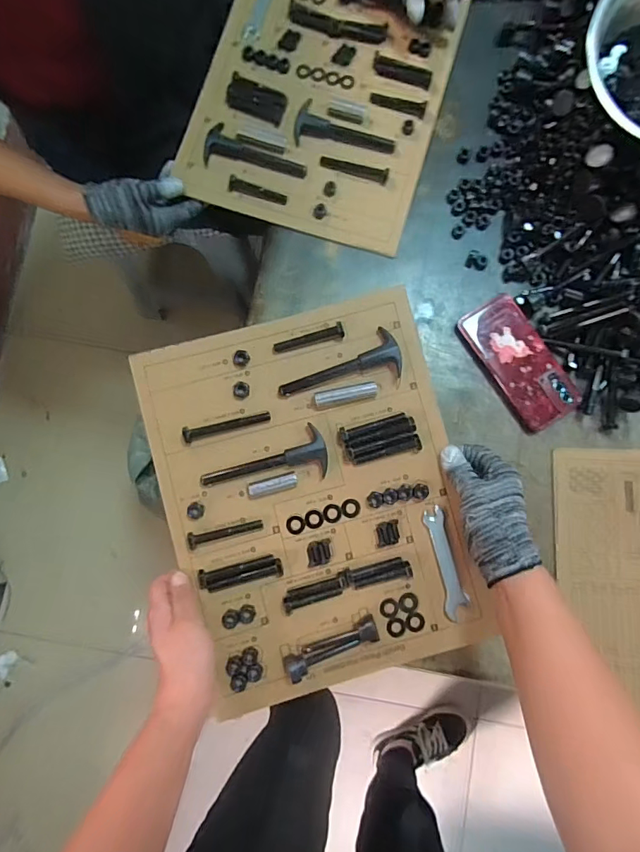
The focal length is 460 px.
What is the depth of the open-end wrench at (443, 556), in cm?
48.7
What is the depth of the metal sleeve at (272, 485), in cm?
48.8
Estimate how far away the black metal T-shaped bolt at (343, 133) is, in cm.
62.4
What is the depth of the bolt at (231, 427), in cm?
49.2
